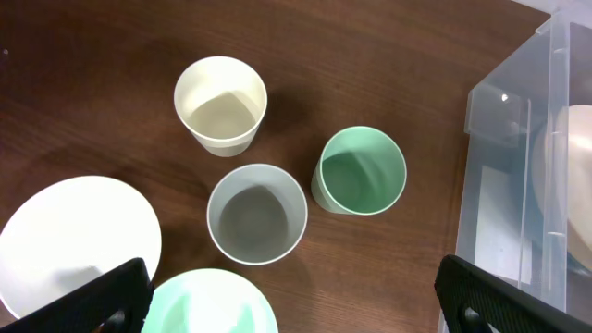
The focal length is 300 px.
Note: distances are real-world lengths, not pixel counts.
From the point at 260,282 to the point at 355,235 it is 111 millimetres.
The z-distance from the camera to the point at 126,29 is 346 millimetres.
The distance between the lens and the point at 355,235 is 325 millimetres.
